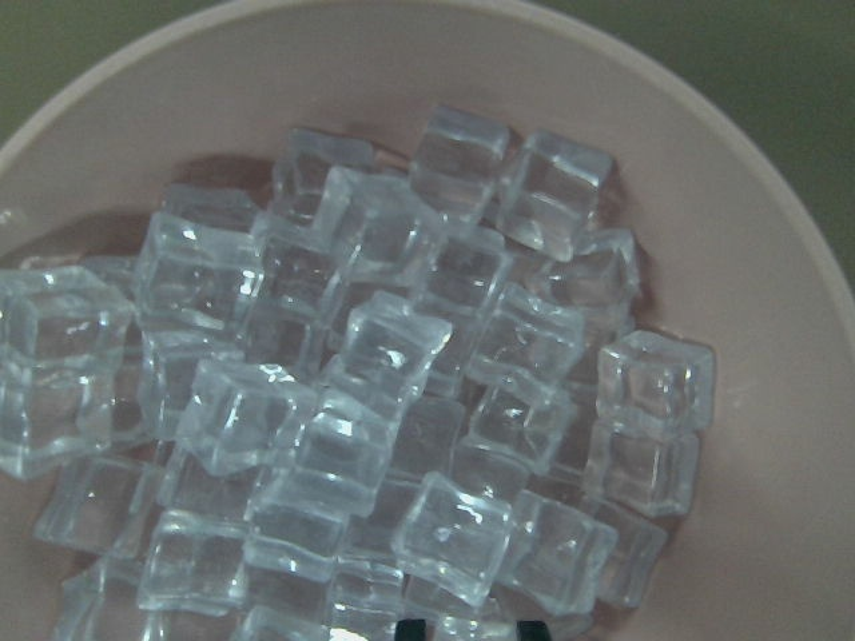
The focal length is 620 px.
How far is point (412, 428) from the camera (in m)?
0.162
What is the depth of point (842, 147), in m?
0.208
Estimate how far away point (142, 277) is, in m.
0.145
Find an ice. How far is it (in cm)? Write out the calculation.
Pixel: (551, 192)
Edge pixels: (527, 244), (575, 143)
Span in the image = sqrt((575 - 527)**2 + (244 - 143)**2) = 112 px
Actual span ~ 2.7 cm
Distance = focal length * actual span / span in the image = 620 * 2.7 / 112 = 14.9 cm
